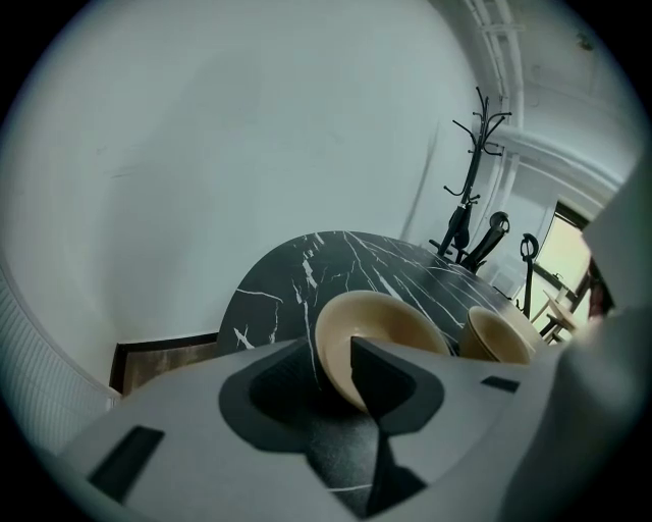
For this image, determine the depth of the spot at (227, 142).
36cm
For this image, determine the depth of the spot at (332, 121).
48cm
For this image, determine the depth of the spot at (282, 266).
25cm
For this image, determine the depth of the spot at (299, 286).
22cm
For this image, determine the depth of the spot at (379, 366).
7cm
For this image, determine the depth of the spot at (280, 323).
16cm
